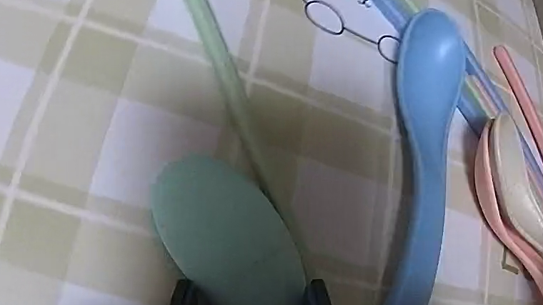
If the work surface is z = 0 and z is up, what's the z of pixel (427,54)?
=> Its height is 0.6 in.
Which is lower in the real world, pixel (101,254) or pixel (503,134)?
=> Pixel (101,254) is lower.
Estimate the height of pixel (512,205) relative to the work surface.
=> It's 0.7 in up.
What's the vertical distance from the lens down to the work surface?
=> It's 5.3 in up.
